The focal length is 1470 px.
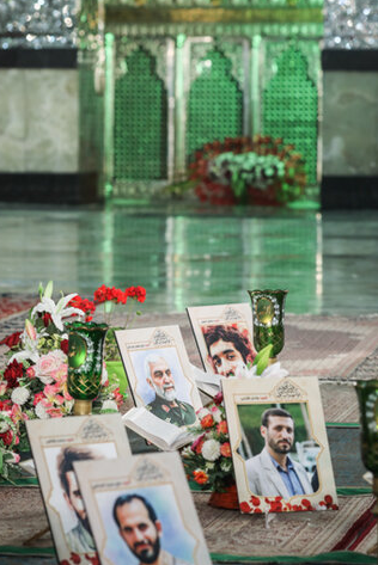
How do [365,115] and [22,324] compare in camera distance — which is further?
[365,115]

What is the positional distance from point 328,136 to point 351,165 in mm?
459

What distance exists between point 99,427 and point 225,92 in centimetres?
1631

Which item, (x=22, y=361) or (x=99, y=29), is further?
(x=99, y=29)

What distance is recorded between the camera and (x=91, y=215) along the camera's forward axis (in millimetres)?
16949

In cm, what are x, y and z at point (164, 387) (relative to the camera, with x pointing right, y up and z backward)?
(-8, -35, -493)

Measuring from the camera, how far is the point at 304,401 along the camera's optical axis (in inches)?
169

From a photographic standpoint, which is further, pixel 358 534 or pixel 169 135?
pixel 169 135

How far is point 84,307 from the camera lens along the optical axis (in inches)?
207

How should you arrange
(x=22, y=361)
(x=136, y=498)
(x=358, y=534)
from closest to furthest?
(x=136, y=498) < (x=358, y=534) < (x=22, y=361)

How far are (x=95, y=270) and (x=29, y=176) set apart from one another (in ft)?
27.2

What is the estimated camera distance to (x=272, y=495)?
4.24 metres

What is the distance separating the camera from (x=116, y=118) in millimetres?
19951

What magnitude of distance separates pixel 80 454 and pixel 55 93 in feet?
50.1

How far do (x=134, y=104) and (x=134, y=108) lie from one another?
0.05m

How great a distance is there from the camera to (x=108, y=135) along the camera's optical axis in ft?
64.9

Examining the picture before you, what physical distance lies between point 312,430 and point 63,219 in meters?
12.2

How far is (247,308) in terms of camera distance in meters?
5.16

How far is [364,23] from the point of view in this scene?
1762 centimetres

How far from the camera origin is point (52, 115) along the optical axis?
18.7 metres

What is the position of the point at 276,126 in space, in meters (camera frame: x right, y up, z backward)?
(1.18, 2.10, -19.65)

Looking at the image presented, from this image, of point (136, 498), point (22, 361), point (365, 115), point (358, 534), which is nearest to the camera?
point (136, 498)

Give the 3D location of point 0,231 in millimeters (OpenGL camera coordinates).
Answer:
(-1862, 508, -14532)
